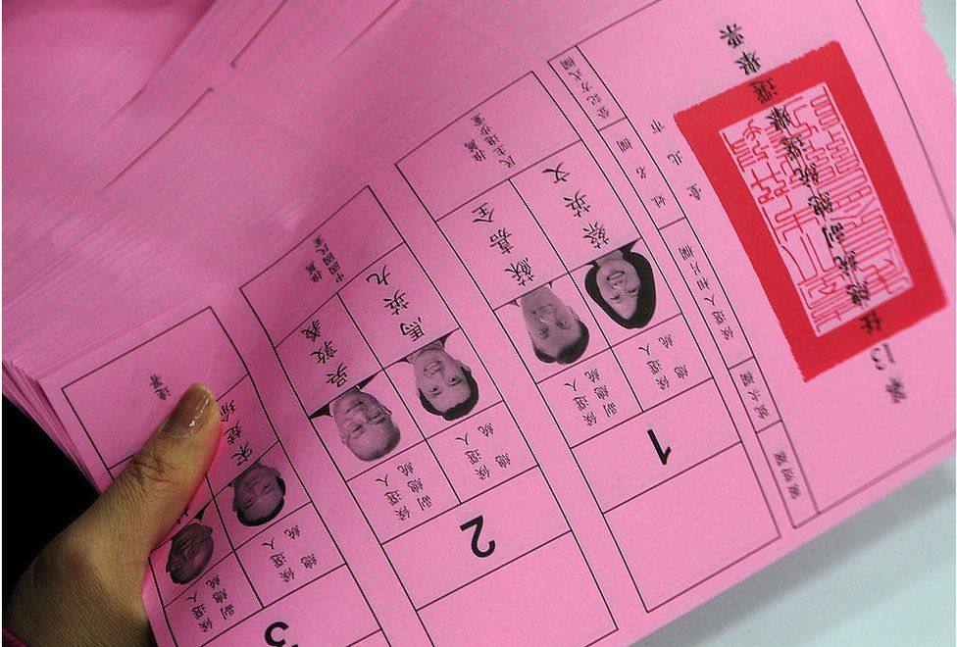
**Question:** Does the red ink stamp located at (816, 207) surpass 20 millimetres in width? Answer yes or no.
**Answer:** Yes.

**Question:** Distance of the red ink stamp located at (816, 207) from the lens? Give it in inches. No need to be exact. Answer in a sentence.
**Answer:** From the lens, the red ink stamp located at (816, 207) is about 13 inches away.

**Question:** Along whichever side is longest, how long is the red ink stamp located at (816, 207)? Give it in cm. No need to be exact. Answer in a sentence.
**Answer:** The estimated length of the red ink stamp located at (816, 207) is 9 centimetres.

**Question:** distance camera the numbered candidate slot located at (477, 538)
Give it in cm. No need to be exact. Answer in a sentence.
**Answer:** The estimated depth of the numbered candidate slot located at (477, 538) from the camera is 32 centimetres.

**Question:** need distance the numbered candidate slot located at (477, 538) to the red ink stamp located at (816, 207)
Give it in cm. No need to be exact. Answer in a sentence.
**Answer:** The vector from the numbered candidate slot located at (477, 538) to the red ink stamp located at (816, 207) has a length of 14 centimetres.

